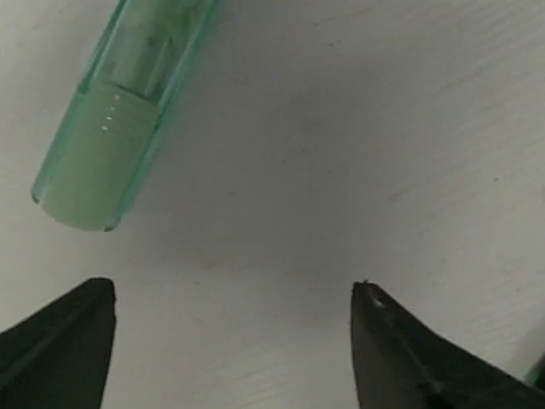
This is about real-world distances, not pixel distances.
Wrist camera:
1. Quick check: how far is the spot at pixel column 52, row 255 from the spot at pixel column 101, row 343? Reply in plain English.
In the real scene, the spot at pixel column 52, row 255 and the spot at pixel column 101, row 343 are separated by 7.9 cm, point to point.
2. Which has the lower depth value, the spot at pixel column 52, row 255 or the pale green highlighter at column 126, row 93? Reply in plain English.
Of the spot at pixel column 52, row 255 and the pale green highlighter at column 126, row 93, the camera is closer to the pale green highlighter at column 126, row 93.
3. For this image, determine the depth of the spot at pixel column 408, row 4. Reply in plain English.
The distance from the camera to the spot at pixel column 408, row 4 is 16.5 cm.
4. Answer this for the image: the spot at pixel column 464, row 129 closer to the camera than the spot at pixel column 101, row 343? True or false?
False.
5. What's the z-distance of the spot at pixel column 38, row 202 from the camera? Reply in plain English.
Along the camera's viewing axis, the spot at pixel column 38, row 202 is 18.6 cm out.
6. Determine whether the spot at pixel column 466, row 201 is positioned at a distance of less than 10 cm from the camera. True or false?
False.
7. How far are the spot at pixel column 38, row 202 and the pale green highlighter at column 126, row 93 from each other? Reply in plain English.
Between the spot at pixel column 38, row 202 and the pale green highlighter at column 126, row 93, the distance is 4.7 cm.
